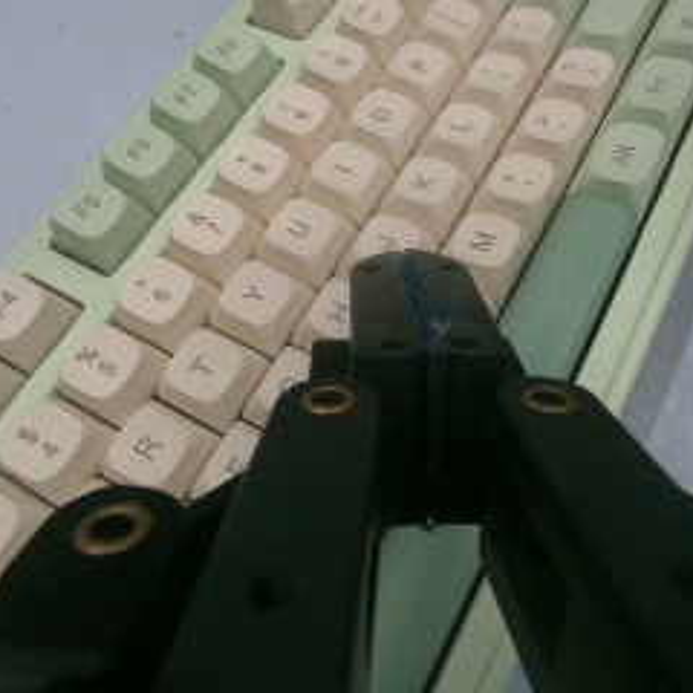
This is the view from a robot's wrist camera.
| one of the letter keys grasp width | 1.7 cm |
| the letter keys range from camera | 13.9 cm |
